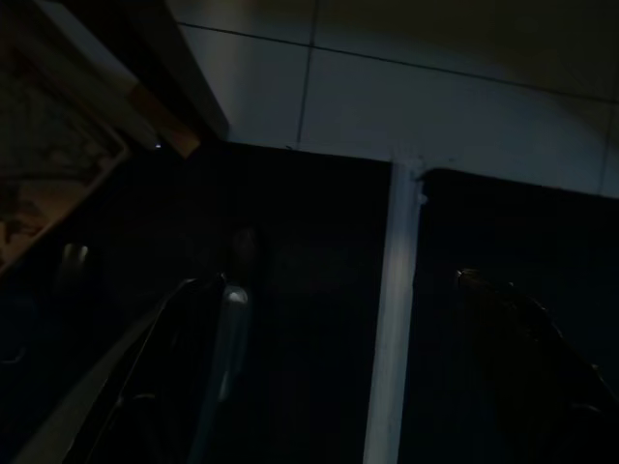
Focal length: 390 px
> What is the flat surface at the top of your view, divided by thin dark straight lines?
A tiled surface
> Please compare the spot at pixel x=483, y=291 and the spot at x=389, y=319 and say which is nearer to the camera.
the spot at pixel x=483, y=291
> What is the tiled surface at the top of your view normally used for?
Covering a floor or wall
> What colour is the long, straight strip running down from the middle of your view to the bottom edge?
It is pale grey.
